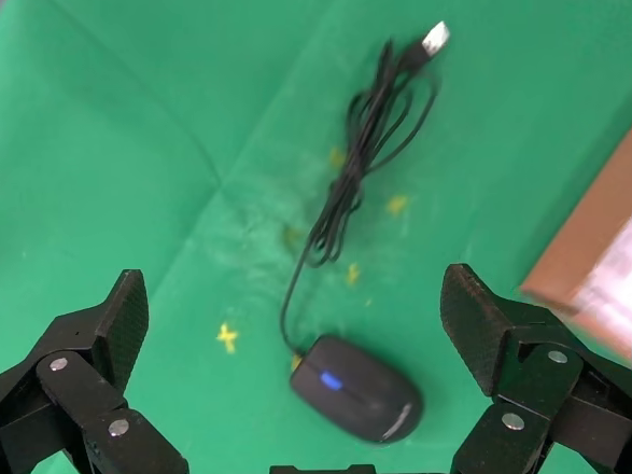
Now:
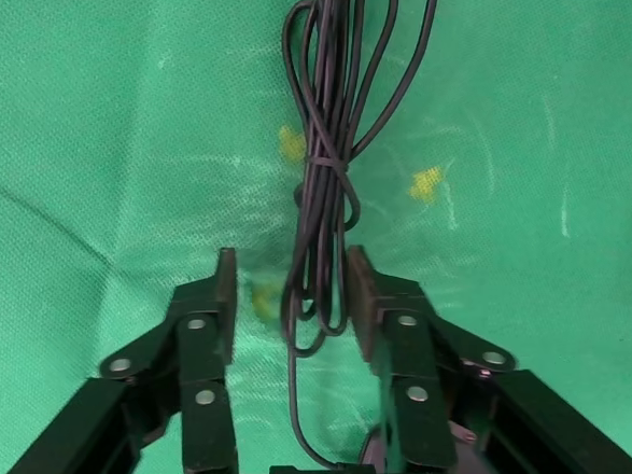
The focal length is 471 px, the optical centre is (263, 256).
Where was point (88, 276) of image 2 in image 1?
[208, 186]
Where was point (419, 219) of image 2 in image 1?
[387, 222]
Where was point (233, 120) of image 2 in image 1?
[310, 134]
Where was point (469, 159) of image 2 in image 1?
[424, 200]
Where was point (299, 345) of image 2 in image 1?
[300, 267]
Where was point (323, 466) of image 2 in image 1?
[286, 348]
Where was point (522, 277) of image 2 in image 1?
[434, 279]
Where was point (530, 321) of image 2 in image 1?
[431, 308]
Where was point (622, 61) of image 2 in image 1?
[522, 178]
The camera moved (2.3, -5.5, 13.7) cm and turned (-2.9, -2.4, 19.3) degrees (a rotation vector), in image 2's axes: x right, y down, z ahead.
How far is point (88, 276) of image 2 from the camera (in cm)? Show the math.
Same point in image 1: (208, 186)
Lens distortion: small
Corrected for the turn = (208, 186) rotated by (2.9, 2.4, -19.3) degrees = (203, 181)
Shift in x = 203 − 88 = 115 px
Pixels from centre = 203 − 263 = -60 px
Depth = (focal length × move right − pixels from centre × move ahead) ÷ shift = (471 × 2.3 − (-60) × 13.7) ÷ 115 = (1083.3 − (-822)) ÷ 115 = 1905.3 ÷ 115 = 16.6 cm
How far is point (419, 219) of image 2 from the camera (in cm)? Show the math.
Same point in image 1: (387, 222)
Lens distortion: small
Corrected for the turn = (387, 222) rotated by (2.9, 2.4, -19.3) degrees = (386, 155)
Shift in y = 155 − 219 = -64 px
Pixels from centre = 155 − 256 = -101 px
Depth = (focal length × move down − pixels from centre × move ahead) ÷ shift = (471 × (-5.5) − (-101) × 13.7) ÷ (-64) = (-2590.5 − (-1383.7)) ÷ (-64) = -1206.8 ÷ (-64) = 18.9 cm
